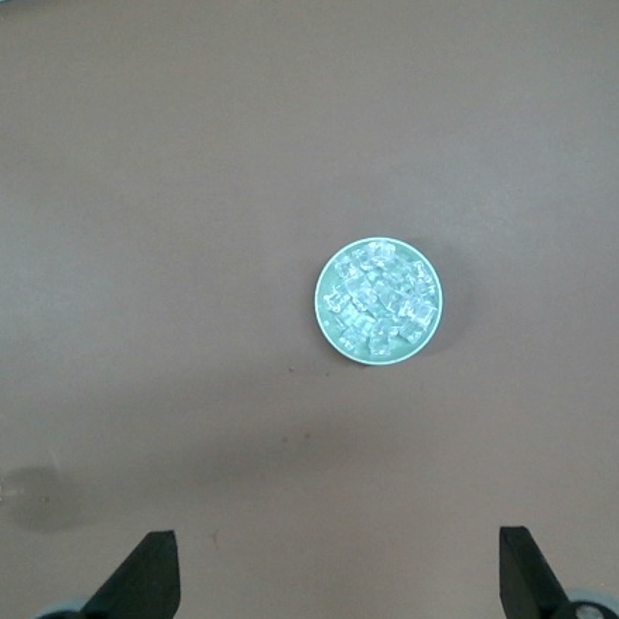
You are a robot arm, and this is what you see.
(1) Tell me which way, left or right, the TCP should go for the pale green bowl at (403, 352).
Solution: right
(2) Find the distance between the pale green bowl and the camera. (Unit: millimetres)
Solution: 585
